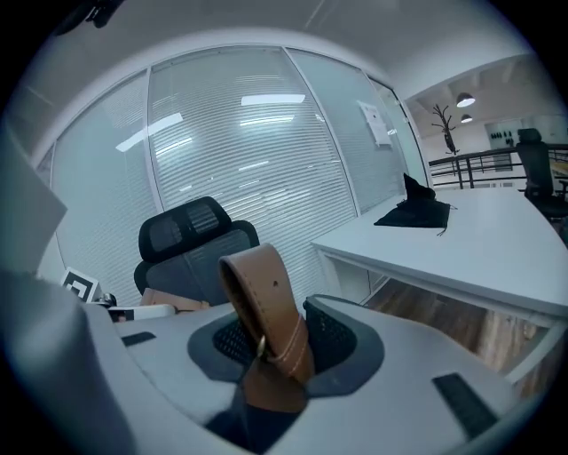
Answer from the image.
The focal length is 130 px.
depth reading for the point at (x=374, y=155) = 96.4 cm
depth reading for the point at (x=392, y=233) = 47.6 cm
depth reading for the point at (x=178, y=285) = 42.8 cm
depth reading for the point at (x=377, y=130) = 97.5 cm
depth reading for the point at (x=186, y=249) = 46.6 cm
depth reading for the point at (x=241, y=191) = 63.8 cm
